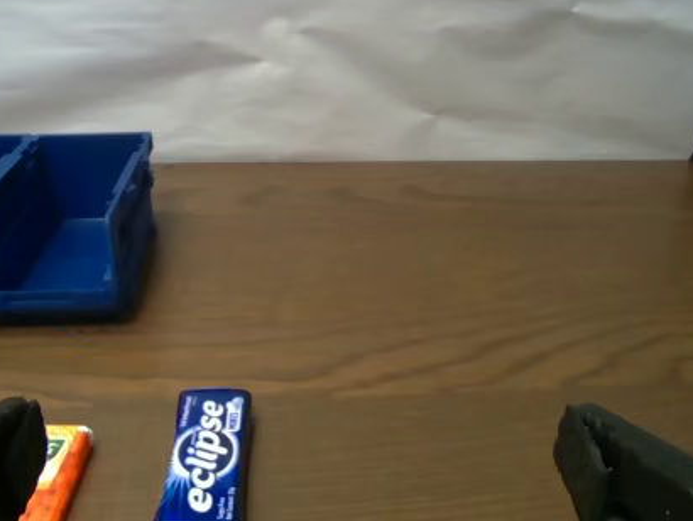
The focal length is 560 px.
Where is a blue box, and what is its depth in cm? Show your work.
Pixel: (201, 506)
Opposite edges: (171, 459), (247, 465)
Span in pixels = √((247 − 171)² + (465 − 459)²) = 76 px
Physical span ≈ 3.6 cm
Distance from the camera = focal length × physical span ÷ span in pixels = 560 × 3.6 ÷ 76 = 26.5 cm
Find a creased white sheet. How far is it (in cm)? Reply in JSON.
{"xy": [288, 43], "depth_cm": 55.2}
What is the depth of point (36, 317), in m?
0.371
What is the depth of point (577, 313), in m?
0.401
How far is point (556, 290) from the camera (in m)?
0.425
